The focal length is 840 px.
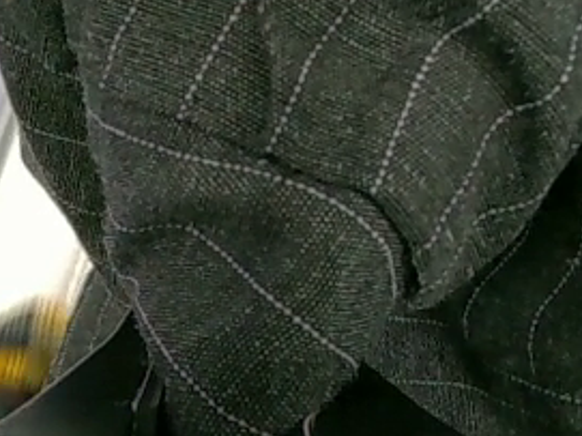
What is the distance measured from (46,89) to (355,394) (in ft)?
0.161

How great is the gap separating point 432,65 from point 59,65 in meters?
0.042

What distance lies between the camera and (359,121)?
0.080 m

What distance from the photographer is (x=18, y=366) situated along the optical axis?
0.381m

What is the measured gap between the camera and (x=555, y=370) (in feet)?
0.355

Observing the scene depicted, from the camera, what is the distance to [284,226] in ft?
0.263

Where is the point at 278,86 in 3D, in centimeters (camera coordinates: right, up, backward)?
(-0.1, 1.3, -8.0)

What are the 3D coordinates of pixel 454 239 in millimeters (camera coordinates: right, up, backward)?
(16, -2, -87)

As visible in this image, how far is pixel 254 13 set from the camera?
80 millimetres

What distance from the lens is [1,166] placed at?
0.641 m

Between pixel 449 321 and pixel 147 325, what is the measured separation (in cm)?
4.5

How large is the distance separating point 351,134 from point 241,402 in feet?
0.092

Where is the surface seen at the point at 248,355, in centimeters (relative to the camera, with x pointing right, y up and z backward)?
(-0.4, -1.3, -8.1)

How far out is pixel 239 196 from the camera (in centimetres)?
8.1

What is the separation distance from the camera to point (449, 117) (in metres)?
0.083

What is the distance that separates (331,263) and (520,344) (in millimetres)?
41

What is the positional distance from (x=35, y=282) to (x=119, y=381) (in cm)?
52.4

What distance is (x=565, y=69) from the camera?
0.085m
